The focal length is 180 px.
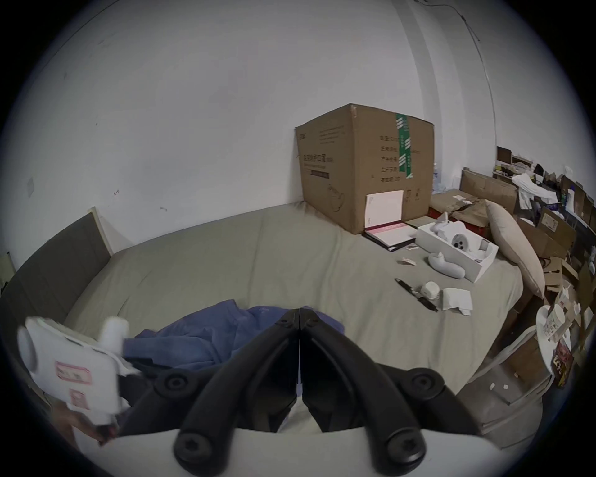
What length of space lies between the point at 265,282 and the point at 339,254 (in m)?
0.25

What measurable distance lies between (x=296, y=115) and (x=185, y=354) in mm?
1237

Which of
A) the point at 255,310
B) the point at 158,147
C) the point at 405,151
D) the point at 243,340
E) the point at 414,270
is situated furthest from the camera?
the point at 158,147

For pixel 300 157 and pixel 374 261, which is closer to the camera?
pixel 374 261

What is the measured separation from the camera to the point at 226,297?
43.5cm

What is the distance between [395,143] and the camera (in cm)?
56.7

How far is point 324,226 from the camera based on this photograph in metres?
0.77

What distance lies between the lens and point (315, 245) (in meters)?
0.63

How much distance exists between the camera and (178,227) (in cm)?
98.0

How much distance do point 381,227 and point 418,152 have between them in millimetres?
405

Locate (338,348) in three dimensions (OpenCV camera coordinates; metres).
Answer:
(0.017, 0.047, 0.066)

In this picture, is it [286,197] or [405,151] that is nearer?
[405,151]

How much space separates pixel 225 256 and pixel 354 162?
0.58 m

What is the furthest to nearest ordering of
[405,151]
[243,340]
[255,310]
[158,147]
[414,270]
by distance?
[158,147]
[405,151]
[414,270]
[255,310]
[243,340]

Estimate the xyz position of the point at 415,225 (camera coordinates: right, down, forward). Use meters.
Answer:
(0.537, -0.058, 0.688)

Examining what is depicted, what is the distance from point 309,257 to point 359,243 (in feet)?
0.65

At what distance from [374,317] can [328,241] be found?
0.35m

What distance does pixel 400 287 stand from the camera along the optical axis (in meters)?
0.40

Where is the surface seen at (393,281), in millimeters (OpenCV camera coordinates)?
(256, 114, 419)

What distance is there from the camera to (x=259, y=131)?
924 mm

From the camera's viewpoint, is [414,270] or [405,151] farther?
[405,151]

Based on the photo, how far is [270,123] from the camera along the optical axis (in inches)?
36.25

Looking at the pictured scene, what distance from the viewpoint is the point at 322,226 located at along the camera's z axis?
766 mm
